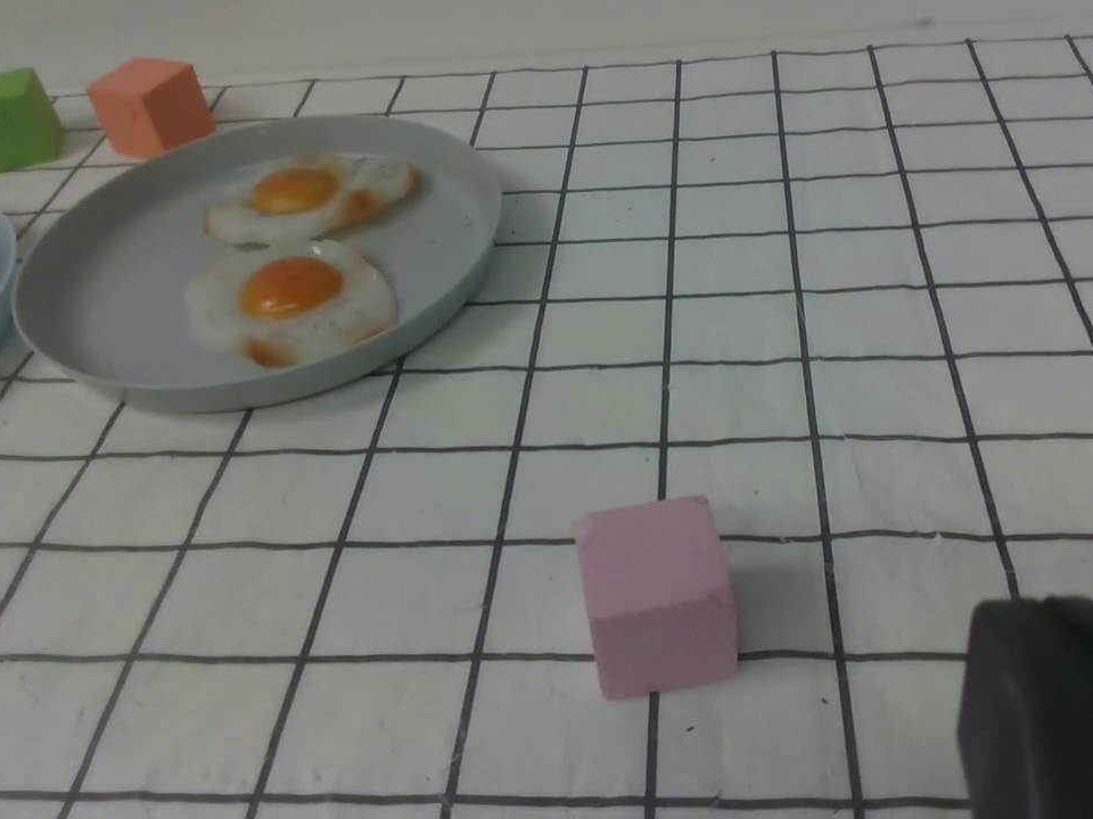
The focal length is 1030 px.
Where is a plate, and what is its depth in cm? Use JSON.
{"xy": [118, 257], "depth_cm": 43.1}
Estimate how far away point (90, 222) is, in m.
0.433
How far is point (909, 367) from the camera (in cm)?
34.7
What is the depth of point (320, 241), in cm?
41.8
